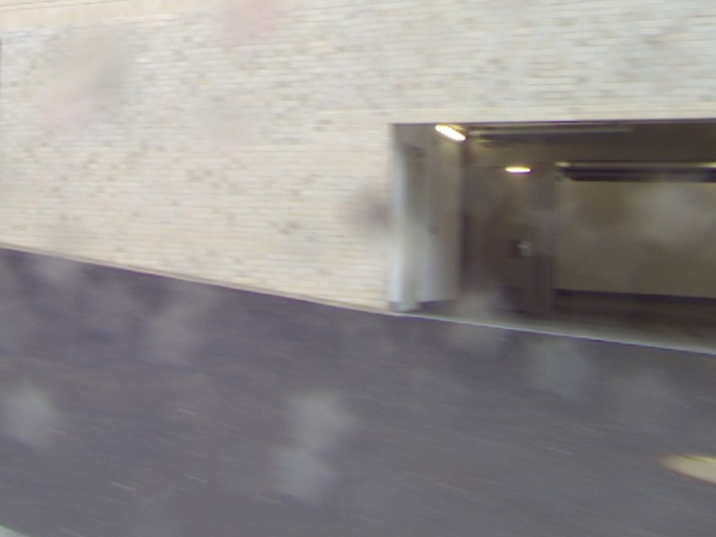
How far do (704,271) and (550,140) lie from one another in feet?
28.3

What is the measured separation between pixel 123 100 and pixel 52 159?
1487 millimetres

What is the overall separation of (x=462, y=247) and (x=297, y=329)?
7.21 metres

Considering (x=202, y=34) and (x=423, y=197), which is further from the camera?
(x=423, y=197)

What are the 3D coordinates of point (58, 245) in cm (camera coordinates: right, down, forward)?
(-443, -31, 1357)

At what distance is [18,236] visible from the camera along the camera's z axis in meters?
13.8

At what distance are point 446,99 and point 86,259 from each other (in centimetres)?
555

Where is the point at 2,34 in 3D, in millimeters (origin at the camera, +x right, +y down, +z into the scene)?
(-5469, -3491, 13783)

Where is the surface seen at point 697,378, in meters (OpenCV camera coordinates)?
(3.05, 0.96, 9.72)

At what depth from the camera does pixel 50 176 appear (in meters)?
13.6

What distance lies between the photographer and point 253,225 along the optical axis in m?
12.7

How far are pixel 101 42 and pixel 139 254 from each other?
3092 mm

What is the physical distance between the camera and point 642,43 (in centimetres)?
1137

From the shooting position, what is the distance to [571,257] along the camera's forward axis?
955 inches

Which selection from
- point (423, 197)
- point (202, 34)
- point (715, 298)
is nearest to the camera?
point (202, 34)

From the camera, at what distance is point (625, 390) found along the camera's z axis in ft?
29.4

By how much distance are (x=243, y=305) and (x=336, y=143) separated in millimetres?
2525

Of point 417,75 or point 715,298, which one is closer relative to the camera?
point 417,75

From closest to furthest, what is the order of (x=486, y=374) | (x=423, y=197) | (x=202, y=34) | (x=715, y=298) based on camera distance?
(x=486, y=374) < (x=202, y=34) < (x=423, y=197) < (x=715, y=298)

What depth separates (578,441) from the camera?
6973mm

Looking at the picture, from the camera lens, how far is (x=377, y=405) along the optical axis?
7.38 metres

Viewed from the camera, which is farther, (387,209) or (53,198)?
(53,198)

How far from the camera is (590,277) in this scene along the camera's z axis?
79.3 ft
